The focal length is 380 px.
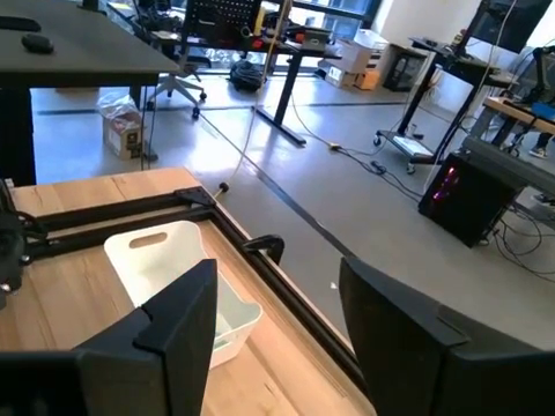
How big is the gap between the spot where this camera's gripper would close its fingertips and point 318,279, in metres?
2.014

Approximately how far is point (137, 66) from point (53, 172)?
65.81 inches

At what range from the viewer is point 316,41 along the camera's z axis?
3103mm

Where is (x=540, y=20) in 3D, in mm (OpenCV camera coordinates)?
(1969, -1415, 2959)

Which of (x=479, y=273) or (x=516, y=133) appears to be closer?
(x=479, y=273)

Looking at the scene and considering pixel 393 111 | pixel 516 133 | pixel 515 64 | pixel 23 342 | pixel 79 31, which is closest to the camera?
pixel 23 342

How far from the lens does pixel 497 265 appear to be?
8.985ft

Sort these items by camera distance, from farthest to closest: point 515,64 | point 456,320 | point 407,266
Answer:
point 515,64
point 407,266
point 456,320

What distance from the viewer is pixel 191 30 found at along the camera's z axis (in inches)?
88.40

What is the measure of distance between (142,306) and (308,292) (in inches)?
76.54

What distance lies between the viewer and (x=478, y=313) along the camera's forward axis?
2.209 metres

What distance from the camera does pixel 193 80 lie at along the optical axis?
4211 mm

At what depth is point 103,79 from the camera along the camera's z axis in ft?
2.771

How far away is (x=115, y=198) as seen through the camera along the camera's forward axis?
2.240ft

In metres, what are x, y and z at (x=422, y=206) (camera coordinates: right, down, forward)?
(1.153, -0.014, 3.088)

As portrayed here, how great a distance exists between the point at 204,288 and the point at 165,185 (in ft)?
2.348

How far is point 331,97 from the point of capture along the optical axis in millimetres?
5288

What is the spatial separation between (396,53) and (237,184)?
14.542 feet

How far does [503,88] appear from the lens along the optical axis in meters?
3.456

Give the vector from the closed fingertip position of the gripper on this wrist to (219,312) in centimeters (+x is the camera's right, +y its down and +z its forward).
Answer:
(-8.6, 13.1, 42.3)

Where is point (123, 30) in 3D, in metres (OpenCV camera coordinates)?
(-0.496, -0.570, 1.161)

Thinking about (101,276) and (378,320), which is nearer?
(378,320)

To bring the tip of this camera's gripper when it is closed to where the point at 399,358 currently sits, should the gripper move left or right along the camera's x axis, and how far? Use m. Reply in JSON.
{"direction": "right", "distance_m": 0.022}

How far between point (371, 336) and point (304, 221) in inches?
96.67

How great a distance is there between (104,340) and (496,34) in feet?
12.704

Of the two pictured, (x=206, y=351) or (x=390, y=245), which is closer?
(x=206, y=351)

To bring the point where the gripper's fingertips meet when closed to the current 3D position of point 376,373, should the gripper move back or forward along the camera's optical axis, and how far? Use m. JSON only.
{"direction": "back", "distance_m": 0.025}
